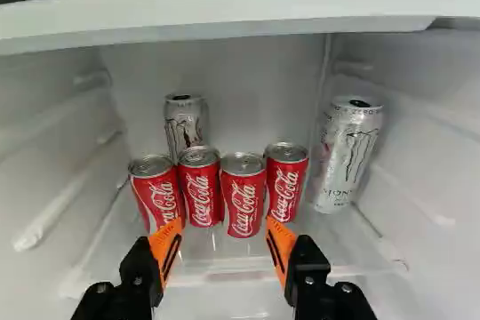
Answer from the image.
What is the longest dimension of the small cans located at (244,198)? Measure in inches. Reply in plain English. Answer: close to 4.3 inches
What would you say the width of the small cans located at (244,198) is? Measure in inches. Reply in plain English. Answer: It's about 1.9 inches across.
What's the z-distance of the small cans located at (244,198) from the camera? Measure in inches. Reply in plain English. Answer: Roughly 9.5 inches from the viewpoint.
How far into the scene is the tall cans located at (348,158), counting from the camera? Measure in inches. Reply in plain English. Answer: It's 10.0 inches away.
